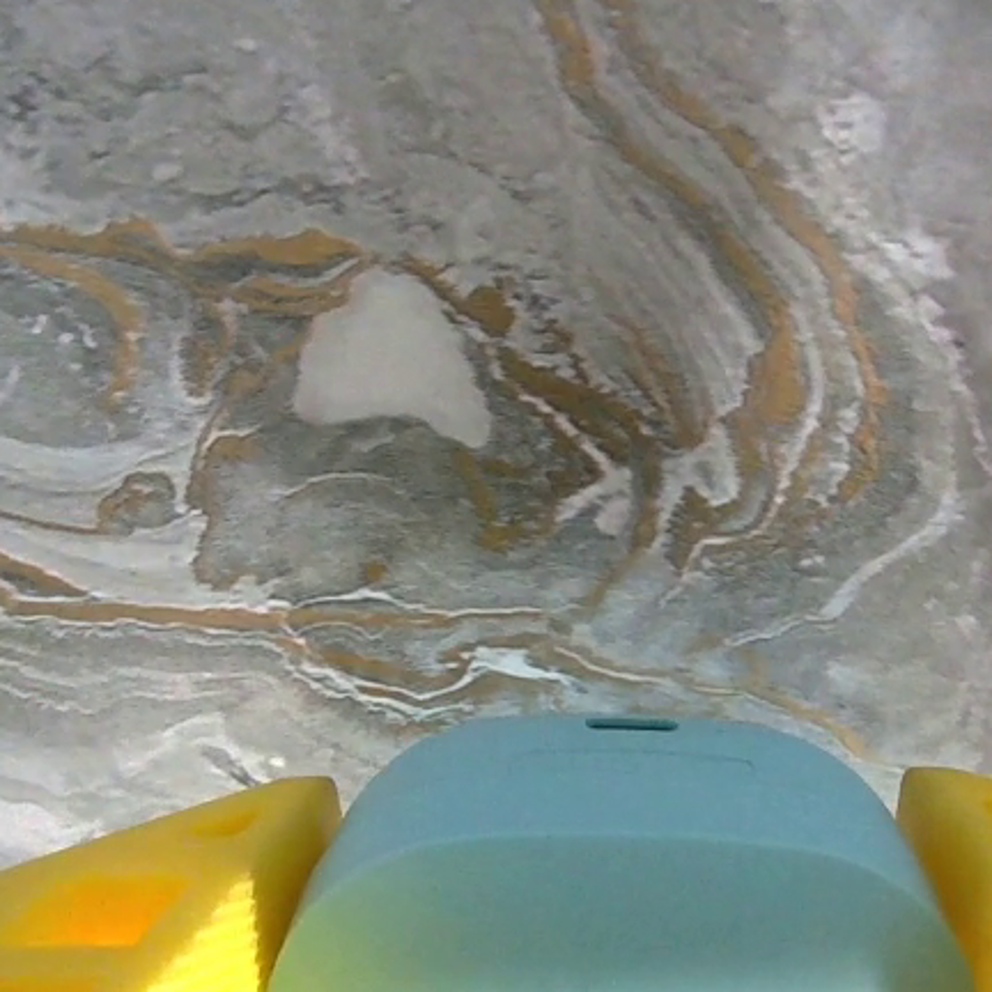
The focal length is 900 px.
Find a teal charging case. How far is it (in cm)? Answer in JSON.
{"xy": [538, 871], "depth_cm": 7.2}
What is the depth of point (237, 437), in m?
0.10
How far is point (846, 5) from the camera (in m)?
0.09
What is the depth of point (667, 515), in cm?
10.0
